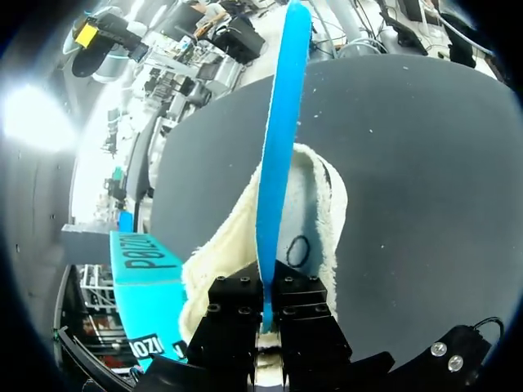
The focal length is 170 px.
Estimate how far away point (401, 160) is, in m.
0.113
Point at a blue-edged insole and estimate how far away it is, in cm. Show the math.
Position in the image: (279, 156)
Edges: (261, 164), (290, 167)
Size in pixels = sqrt((290 - 261)^2 + (167 - 164)^2) = 29 px
True size ≈ 1.1 cm
Depth = focal length * true size / size in pixels = 170 * 1.1 / 29 = 6.4 cm
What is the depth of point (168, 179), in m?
0.427
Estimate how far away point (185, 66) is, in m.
1.349
